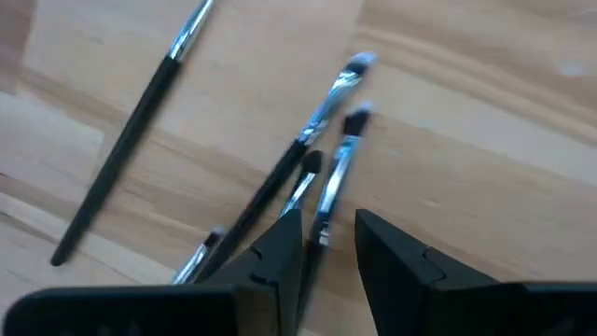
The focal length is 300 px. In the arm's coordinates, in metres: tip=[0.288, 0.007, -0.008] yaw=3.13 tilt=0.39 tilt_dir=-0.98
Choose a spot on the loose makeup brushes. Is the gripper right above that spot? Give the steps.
Loose makeup brushes: at (279, 182)
Spot straight below the gripper: (335, 215)
Gap right in the picture ≈ -0.022 m
Gap up in the picture ≈ 0.012 m
Picture right, in the arm's axes = (cos(yaw), sin(yaw)) = (cos(3.13), sin(3.13)) = (-1.000, 0.012)
Picture up, in the arm's axes = (-sin(yaw), cos(yaw)) = (-0.012, -1.000)
Move = gap right × picture right + gap up × picture up = -0.022 × (-1.000, 0.012) + 0.012 × (-0.012, -1.000) = (0.022, -0.012) m
New position = tip + move = (0.288, 0.007) + (0.022, -0.012) = (0.310, -0.005) m
Length of the move = √(0.022² + (-0.012)²) = 0.025 m
Lined up (within 0.02 m)? 0.025 ≥ 0.02, so no
